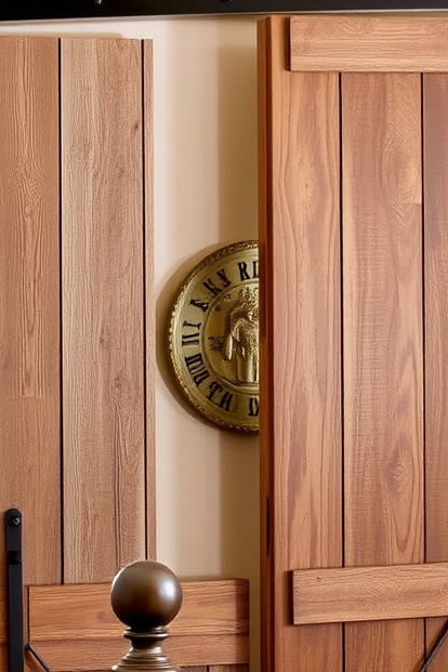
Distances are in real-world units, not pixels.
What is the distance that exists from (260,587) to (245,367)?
0.56 m

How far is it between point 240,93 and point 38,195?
0.61m

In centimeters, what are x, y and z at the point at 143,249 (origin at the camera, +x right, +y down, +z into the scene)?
(-20, -21, 412)

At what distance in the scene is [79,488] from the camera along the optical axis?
407 cm

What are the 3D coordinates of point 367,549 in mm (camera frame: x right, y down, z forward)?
(355, 528, 4114)

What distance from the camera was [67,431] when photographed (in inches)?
160

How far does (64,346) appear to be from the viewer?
4090 mm

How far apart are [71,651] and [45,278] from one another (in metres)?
0.91

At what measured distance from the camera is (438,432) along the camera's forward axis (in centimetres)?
418

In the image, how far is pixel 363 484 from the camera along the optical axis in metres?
4.12

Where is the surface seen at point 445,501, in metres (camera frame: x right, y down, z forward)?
(0.56, 0.42, 4.18)

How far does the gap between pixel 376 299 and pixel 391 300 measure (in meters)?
0.04

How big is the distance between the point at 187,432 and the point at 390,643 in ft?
2.40

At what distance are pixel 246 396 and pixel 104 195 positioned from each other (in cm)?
63

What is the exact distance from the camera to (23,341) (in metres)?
4.07

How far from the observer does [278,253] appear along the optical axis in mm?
4069

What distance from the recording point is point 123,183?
412 centimetres

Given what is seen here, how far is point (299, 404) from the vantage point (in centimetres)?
407
